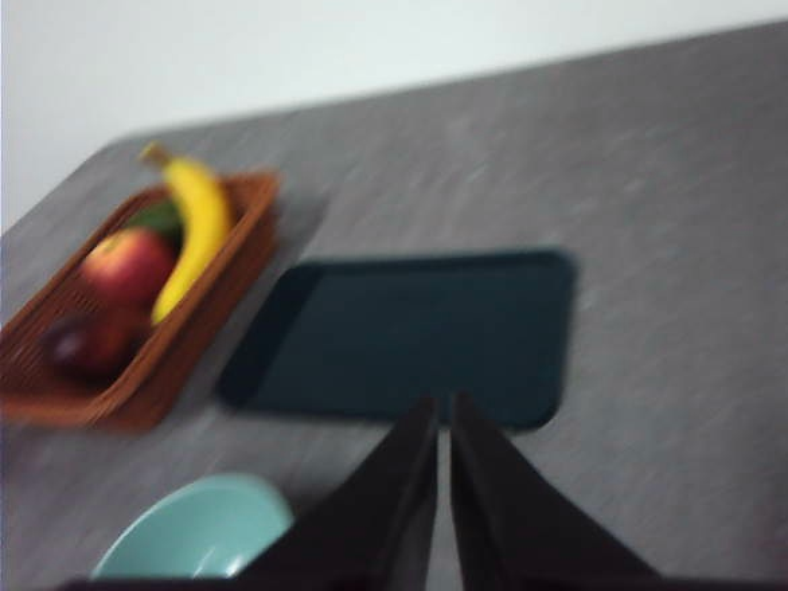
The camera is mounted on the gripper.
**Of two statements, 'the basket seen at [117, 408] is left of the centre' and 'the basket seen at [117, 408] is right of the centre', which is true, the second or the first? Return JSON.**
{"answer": "the first"}

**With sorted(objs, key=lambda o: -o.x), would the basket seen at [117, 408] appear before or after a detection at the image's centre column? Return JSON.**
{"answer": "after"}

